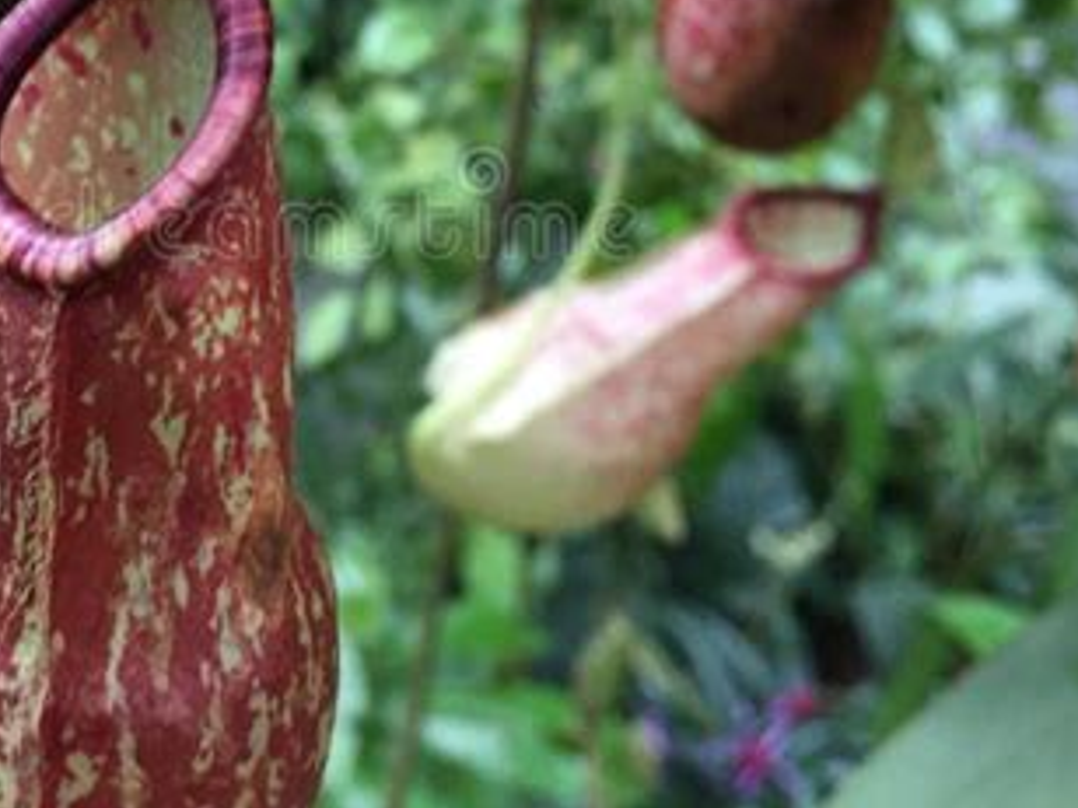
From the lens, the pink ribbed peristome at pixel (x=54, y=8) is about 14.2 inches away.
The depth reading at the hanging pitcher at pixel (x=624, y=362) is 20.9 inches.
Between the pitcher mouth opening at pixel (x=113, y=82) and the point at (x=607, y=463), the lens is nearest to the pitcher mouth opening at pixel (x=113, y=82).
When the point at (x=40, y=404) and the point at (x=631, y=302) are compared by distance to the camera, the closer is the point at (x=40, y=404).
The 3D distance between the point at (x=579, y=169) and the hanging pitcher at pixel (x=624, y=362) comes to 9.1 inches.
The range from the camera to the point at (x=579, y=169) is 29.9 inches.
